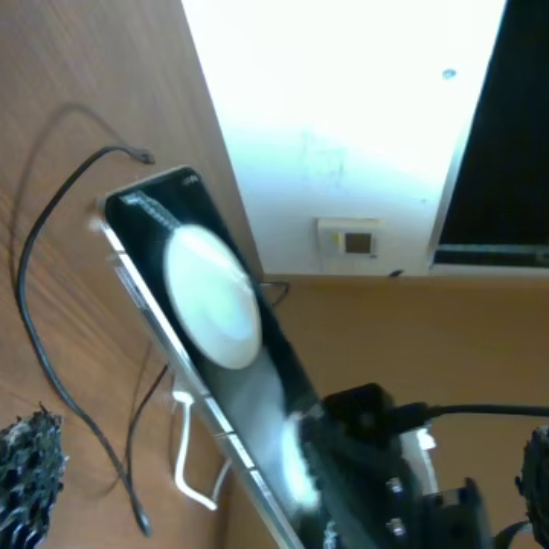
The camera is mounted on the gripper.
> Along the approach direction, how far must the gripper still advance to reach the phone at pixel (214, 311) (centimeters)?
approximately 8.2 cm
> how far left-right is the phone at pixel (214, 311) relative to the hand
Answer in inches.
left 1.2 in
